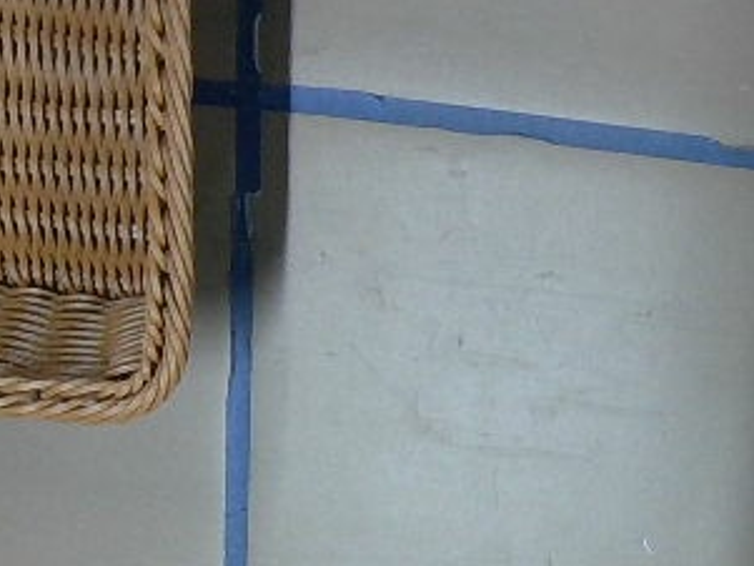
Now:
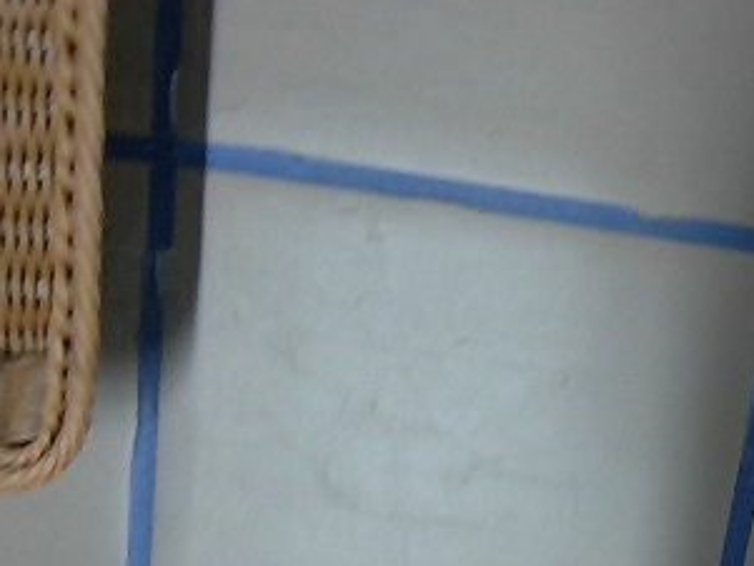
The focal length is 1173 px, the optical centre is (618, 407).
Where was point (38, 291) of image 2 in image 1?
[133, 234]
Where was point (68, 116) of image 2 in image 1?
[158, 57]
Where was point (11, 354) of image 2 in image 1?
[109, 295]
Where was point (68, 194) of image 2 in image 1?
[160, 131]
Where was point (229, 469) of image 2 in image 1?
[322, 407]
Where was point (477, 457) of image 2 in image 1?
[563, 390]
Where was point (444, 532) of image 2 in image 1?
[532, 465]
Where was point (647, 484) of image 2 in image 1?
[732, 414]
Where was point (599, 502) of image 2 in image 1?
[685, 432]
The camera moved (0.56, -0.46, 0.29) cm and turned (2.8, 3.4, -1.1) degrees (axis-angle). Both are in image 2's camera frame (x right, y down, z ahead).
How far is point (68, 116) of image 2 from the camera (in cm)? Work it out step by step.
Same point in image 1: (158, 57)
Lens distortion: small
Corrected for the turn = (158, 57) rotated by (-2.8, -3.4, 1.1) degrees = (89, 101)
Parallax in x = 89 − 68 = 21 px
Pixels from centre = 89 − 618 = -529 px
Depth = (focal length × move right − pixels from centre × move ahead) / parallax = (1173 × 0.56 − (-529) × 0.29) / 21 = (656.88 − (-153.41)) / 21 = 810.29 / 21 = 38.6 cm
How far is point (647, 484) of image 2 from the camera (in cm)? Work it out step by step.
Same point in image 1: (732, 414)
Lens distortion: small
Corrected for the turn = (732, 414) rotated by (-2.8, -3.4, 1.1) degrees = (661, 473)
Parallax in x = 661 − 647 = 14 px
Pixels from centre = 661 − 618 = 43 px
Depth = (focal length × move right − pixels from centre × move ahead) / parallax = (1173 × 0.56 − 43 × 0.29) / 14 = (656.88 − 12.47) / 14 = 644.41 / 14 = 46.0 cm
